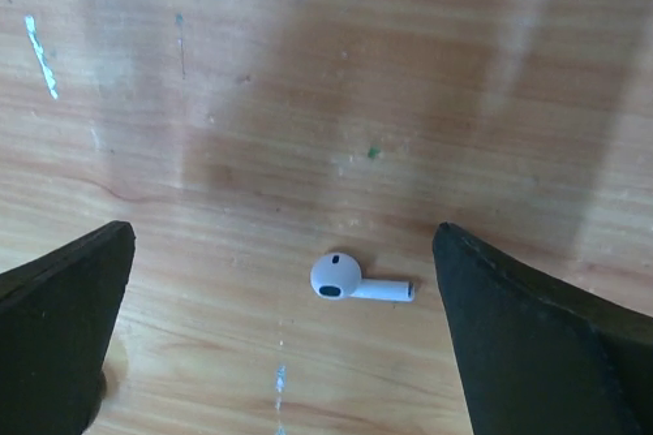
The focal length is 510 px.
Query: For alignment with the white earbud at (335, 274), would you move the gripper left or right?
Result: right
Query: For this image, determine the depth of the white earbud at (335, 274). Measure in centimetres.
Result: 15.5
